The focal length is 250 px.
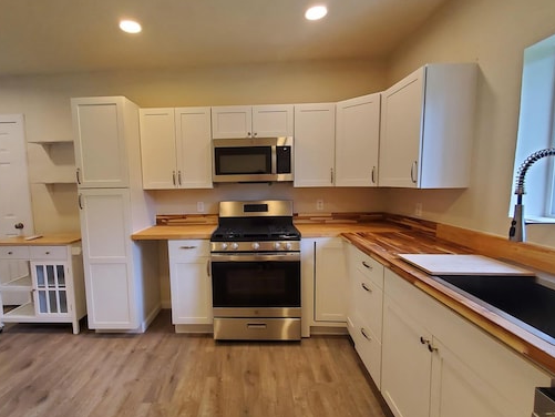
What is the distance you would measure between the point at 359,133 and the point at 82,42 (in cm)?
256

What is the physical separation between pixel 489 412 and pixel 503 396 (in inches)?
4.3

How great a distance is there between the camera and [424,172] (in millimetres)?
1813

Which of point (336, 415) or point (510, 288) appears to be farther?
point (336, 415)

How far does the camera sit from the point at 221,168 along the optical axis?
7.77 ft

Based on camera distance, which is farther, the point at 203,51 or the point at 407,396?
the point at 203,51

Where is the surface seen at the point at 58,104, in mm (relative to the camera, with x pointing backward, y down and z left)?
(-2472, -1164, 2469)

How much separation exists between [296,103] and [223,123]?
0.81m

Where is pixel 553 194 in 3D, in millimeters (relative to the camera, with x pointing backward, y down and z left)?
(-1469, -78, -1397)

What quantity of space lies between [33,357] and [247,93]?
3.10m

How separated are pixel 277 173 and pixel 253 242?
28.2 inches

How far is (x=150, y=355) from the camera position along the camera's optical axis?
2011mm

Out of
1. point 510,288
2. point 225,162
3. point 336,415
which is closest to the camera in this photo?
point 510,288

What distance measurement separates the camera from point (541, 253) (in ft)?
4.49

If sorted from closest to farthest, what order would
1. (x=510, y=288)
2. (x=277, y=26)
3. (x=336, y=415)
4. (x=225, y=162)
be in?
1. (x=510, y=288)
2. (x=336, y=415)
3. (x=277, y=26)
4. (x=225, y=162)

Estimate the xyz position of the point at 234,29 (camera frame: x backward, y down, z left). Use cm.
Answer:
(-194, -145, 37)

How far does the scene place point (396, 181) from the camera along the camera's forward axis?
2.09 meters

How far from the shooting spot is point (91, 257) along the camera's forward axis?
2118 mm

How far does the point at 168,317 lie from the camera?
2.61 m

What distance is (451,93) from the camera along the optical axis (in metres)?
1.73

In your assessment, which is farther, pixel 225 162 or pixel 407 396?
pixel 225 162

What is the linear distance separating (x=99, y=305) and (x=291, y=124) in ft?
8.27

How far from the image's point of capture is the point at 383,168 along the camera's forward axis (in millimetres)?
2250
